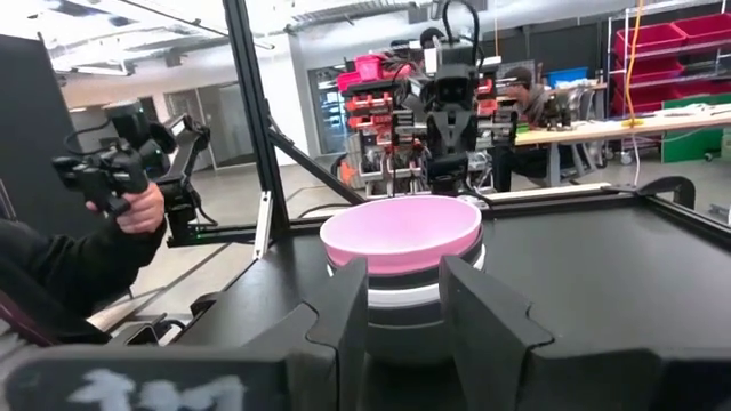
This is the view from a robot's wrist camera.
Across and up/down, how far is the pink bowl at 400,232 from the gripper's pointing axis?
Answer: 1.0 inches to the right; 4.6 inches down
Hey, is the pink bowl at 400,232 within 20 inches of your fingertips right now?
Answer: yep
